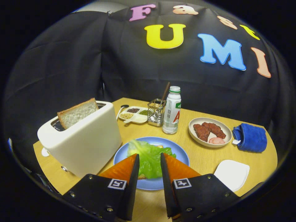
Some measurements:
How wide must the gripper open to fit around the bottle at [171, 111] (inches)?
About 2.3 inches across.
